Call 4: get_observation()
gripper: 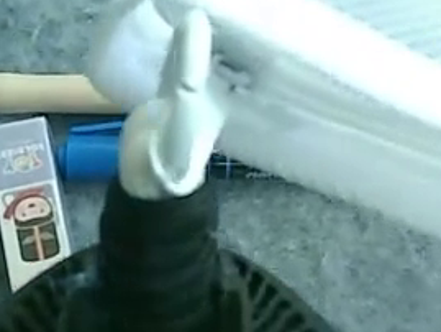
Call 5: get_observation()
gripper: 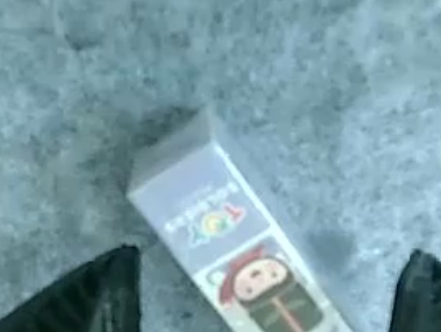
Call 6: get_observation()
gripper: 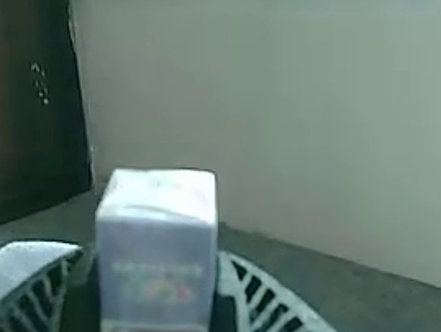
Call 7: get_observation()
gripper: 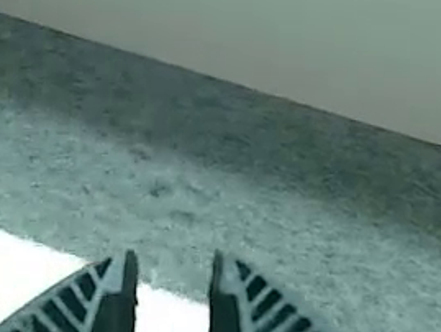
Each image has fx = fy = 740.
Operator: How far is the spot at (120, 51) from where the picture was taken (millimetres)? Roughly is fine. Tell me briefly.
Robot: Estimated at 496 millimetres.
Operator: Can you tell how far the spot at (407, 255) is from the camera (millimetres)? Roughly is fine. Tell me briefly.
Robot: 364 millimetres, roughly.
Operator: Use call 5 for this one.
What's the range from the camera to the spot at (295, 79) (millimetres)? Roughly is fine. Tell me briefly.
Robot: The depth is 120 millimetres.
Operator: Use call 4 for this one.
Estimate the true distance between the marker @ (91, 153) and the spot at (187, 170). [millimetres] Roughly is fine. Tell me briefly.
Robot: My estimate is 96 millimetres.
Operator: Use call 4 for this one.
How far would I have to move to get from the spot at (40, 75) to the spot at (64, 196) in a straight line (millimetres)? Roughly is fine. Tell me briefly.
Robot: Close to 34 millimetres.
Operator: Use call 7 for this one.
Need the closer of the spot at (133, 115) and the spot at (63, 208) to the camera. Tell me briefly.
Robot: The spot at (63, 208) is nearer the lens.
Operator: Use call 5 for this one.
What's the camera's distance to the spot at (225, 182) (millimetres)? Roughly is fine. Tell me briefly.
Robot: 110 millimetres.
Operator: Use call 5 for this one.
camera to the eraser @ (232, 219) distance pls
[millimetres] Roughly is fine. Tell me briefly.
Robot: It's roughly 112 millimetres from the lens.
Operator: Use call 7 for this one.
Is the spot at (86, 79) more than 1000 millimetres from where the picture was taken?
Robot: No
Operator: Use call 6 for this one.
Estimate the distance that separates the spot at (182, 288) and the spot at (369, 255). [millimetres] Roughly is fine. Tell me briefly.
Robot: I get 452 millimetres.
